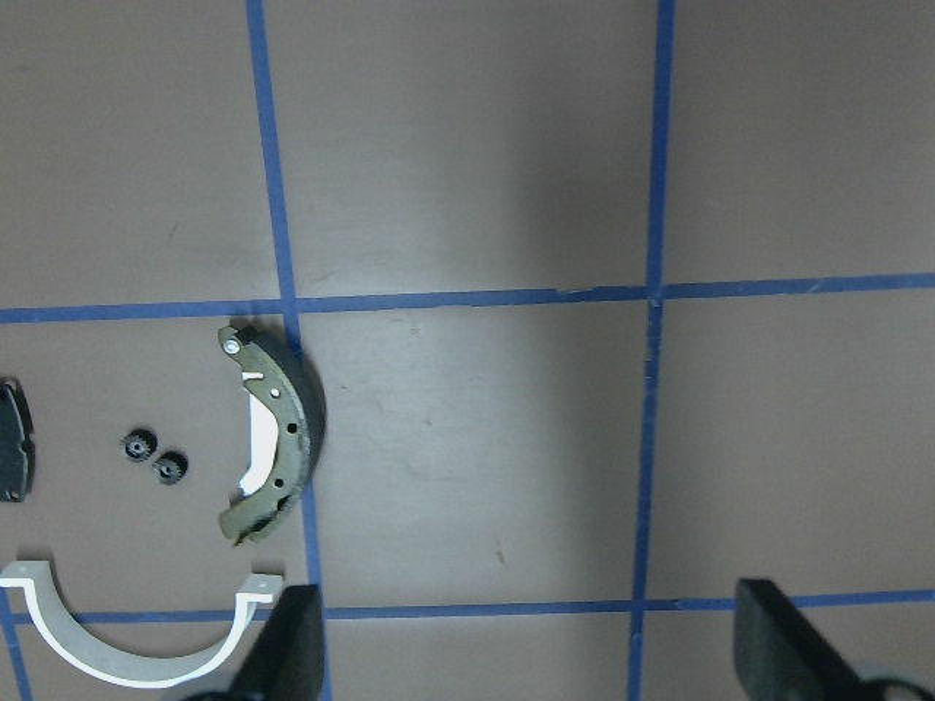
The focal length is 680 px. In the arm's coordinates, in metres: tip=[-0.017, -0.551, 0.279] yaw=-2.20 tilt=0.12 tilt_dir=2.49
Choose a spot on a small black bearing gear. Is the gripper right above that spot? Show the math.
Small black bearing gear: pixel (138, 444)
Where the gripper would land: (493, 333)
Offset right in the picture ≈ -0.248 m
Offset up in the picture ≈ -0.073 m
Picture right, in the arm's axes = (cos(yaw), sin(yaw)) = (cos(-2.20), sin(-2.20)) = (-0.589, -0.808)
Picture up, in the arm's axes = (-sin(yaw), cos(yaw)) = (0.808, -0.589)
Move = offset right × picture right + offset up × picture up = -0.248 × (-0.589, -0.808) + (-0.073) × (0.808, -0.589) = (0.087, 0.243) m
New position = tip + move = (-0.017, -0.551) + (0.087, 0.243) = (0.070, -0.308) m
Distance to move = √(0.087² + 0.243²) = 0.258 m
Lined up (within 0.02 m)? 0.258 ≥ 0.02, so no
